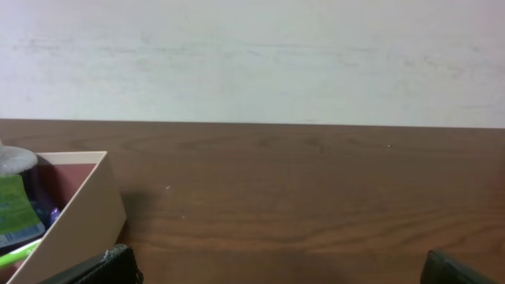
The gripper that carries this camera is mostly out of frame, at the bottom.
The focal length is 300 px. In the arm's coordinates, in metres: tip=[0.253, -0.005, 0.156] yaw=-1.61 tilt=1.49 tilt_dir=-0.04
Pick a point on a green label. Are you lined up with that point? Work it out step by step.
Green label: pixel (9, 213)
Spot straight below the gripper: below the picture
Offset right in the picture ≈ -0.255 m
Offset up in the picture ≈ 0.156 m
Picture right, in the arm's axes = (cos(yaw), sin(yaw)) = (cos(-1.61), sin(-1.61)) = (-0.039, -0.999)
Picture up, in the arm's axes = (-sin(yaw), cos(yaw)) = (0.999, -0.039)
Move = offset right · picture right + offset up · picture up = -0.255 · (-0.039, -0.999) + 0.156 · (0.999, -0.039) = (0.166, 0.249) m
Target = tip + move = (0.253, -0.005) + (0.166, 0.249) = (0.419, 0.244) m
Distance to move = √(0.166² + 0.249²) = 0.299 m
Lined up (within 0.02 m)? 0.299 ≥ 0.02, so no
